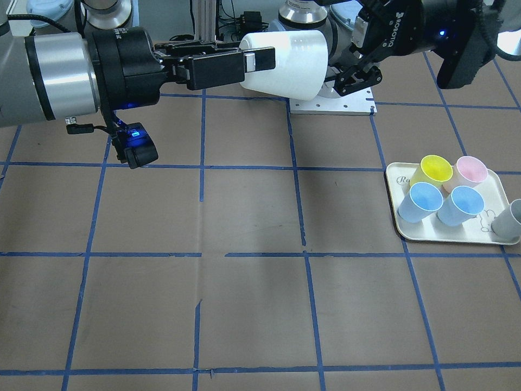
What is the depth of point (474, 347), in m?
0.778
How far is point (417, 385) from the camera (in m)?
0.739
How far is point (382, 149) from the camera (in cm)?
103.1
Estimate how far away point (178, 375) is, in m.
0.725
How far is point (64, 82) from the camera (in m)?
0.332
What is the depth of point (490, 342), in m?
0.783
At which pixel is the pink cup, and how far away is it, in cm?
(469, 171), 94.3 cm
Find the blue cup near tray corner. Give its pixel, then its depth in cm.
(422, 199), 90.6 cm
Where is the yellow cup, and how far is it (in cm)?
(432, 168), 94.2 cm
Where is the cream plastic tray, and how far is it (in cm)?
(480, 229), 91.1 cm
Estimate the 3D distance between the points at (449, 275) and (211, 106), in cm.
73.7
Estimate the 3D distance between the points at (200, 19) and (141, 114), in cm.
33.8
